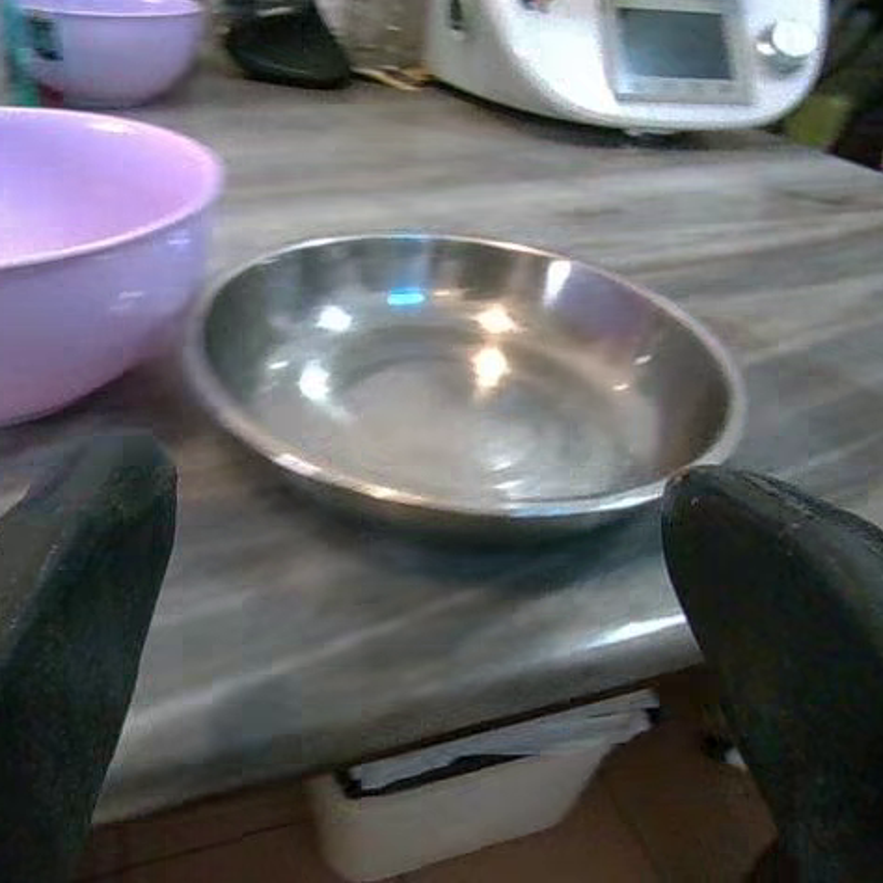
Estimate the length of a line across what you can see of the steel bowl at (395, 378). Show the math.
Physical size ≈ 14.8 cm
Endpoints: (181, 355), (744, 418)
Size in pixels = √((744 - 181)² + (418 - 355)²) = 567 px
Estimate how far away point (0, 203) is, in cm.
25.1
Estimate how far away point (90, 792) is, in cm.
7.5
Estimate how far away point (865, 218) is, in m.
0.45
